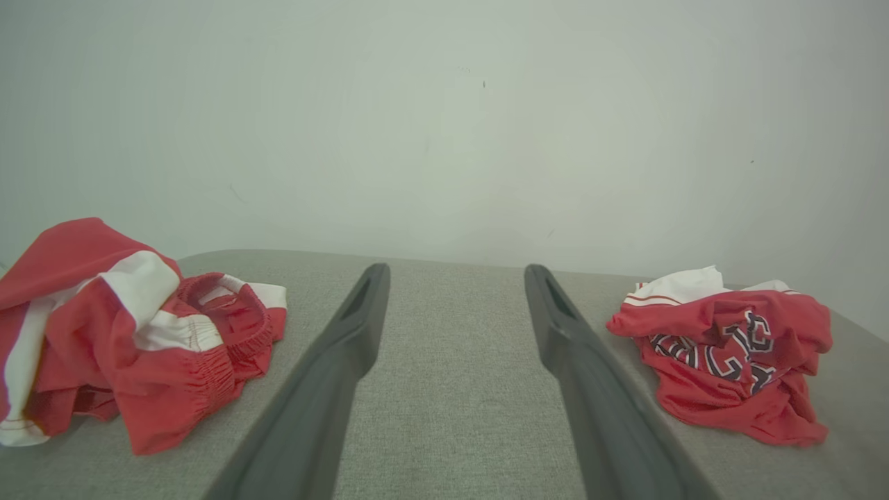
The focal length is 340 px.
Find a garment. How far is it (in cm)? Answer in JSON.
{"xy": [733, 344], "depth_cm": 26.2}
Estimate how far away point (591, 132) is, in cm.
59.2
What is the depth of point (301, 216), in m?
0.600
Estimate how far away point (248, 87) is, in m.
0.508
